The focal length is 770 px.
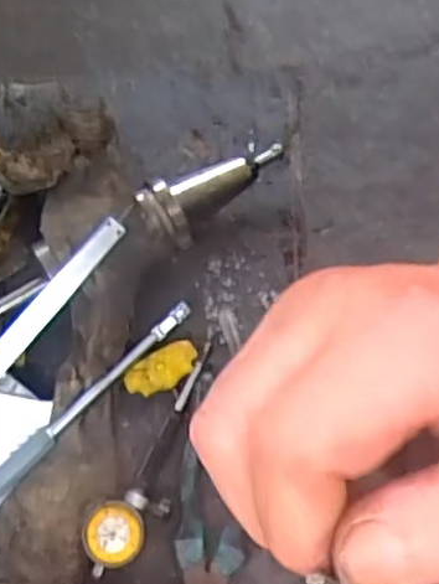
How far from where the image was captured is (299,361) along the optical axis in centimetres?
19.3

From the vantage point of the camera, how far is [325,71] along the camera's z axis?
1533 millimetres

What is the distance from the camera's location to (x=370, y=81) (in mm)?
1534

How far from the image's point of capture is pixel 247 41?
1.71m

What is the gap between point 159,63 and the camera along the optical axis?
1696 millimetres

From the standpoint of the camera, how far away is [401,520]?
179 millimetres

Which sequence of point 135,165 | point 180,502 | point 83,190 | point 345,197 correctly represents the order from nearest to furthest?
point 180,502, point 83,190, point 135,165, point 345,197

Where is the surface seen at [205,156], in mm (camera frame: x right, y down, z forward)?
(-12, -114, 642)

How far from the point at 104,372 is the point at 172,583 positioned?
14.9 centimetres

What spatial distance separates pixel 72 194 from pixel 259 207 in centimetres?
15.5

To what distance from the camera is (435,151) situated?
1.45 metres

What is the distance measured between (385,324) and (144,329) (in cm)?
40.0

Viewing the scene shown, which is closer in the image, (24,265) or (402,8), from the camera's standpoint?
(24,265)

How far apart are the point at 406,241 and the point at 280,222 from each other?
1.18m

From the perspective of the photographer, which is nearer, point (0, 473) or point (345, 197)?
point (0, 473)

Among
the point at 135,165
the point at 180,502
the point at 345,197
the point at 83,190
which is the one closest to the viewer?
the point at 180,502

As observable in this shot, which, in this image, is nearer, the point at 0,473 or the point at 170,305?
the point at 0,473

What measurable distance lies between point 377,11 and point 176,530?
4.795 feet

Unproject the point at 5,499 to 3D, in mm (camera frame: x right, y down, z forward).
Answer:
(-148, 143, 533)

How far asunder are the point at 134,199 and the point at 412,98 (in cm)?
111.7

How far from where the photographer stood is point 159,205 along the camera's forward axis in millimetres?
566

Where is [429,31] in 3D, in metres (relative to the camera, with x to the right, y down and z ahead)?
(0.427, -0.530, 1.557)

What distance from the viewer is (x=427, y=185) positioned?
1676 mm
